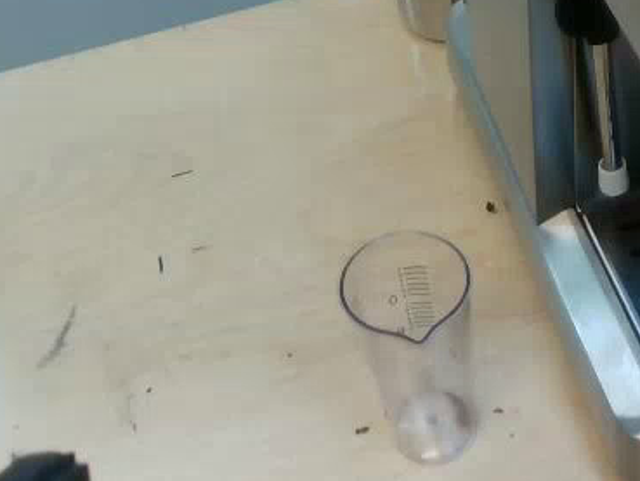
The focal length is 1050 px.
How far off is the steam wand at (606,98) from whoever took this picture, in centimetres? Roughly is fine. 42 centimetres.
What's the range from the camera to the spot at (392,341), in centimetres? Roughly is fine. 39 centimetres.
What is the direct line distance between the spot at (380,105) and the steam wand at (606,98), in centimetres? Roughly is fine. 23 centimetres.
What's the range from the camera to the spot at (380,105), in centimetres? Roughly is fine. 63 centimetres.
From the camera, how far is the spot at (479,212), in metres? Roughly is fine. 0.56 metres.
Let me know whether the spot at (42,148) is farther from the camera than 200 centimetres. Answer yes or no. No.
